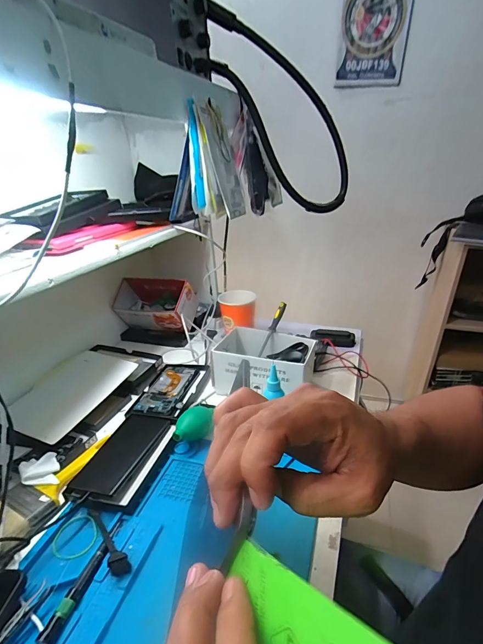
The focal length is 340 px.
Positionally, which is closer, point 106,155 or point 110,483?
point 110,483

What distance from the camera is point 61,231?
0.62 m

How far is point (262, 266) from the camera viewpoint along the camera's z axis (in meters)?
1.58

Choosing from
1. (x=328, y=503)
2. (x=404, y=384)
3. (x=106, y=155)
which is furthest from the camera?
(x=404, y=384)

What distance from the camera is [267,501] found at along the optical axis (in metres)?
0.17

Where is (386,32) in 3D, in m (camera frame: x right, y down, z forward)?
(0.505, -0.978, 1.280)

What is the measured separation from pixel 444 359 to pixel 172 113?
1.09 meters

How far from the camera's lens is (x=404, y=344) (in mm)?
1599

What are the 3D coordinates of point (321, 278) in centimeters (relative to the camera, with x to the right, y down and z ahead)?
(37.2, -18.4, 156.9)

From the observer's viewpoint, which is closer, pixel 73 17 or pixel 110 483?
pixel 73 17

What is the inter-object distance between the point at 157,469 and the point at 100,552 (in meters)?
0.13

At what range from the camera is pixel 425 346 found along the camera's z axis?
1546mm

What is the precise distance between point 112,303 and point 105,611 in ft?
2.19

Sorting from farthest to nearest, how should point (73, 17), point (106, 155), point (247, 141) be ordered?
point (106, 155) > point (247, 141) > point (73, 17)

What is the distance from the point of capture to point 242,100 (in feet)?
2.35

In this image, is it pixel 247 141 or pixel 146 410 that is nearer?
pixel 146 410

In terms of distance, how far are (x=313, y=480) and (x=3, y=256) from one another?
53.5 cm

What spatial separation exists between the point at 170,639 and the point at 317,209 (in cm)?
75.5

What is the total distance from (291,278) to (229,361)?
105.3 cm

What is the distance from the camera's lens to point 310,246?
5.169 feet

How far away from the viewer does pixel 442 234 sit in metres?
1.21

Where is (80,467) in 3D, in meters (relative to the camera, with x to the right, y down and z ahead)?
(-0.239, 0.221, 0.498)

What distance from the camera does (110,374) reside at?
0.70m
